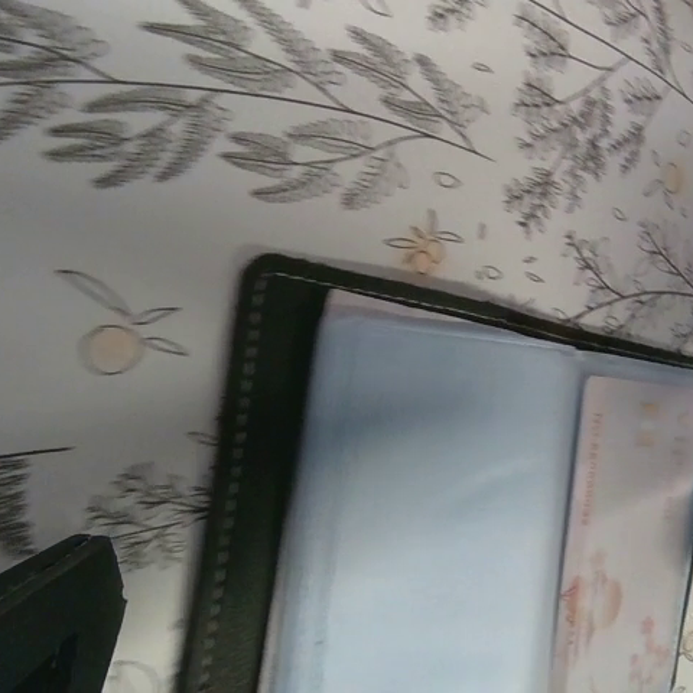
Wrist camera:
**Is the gripper's aim off the card holder @ column 288, row 285 by no more than 30 millimetres?**
No.

**Euclidean distance, fingertips → the white credit card @ column 641, row 443? Use mm. A rough figure will do.**
94

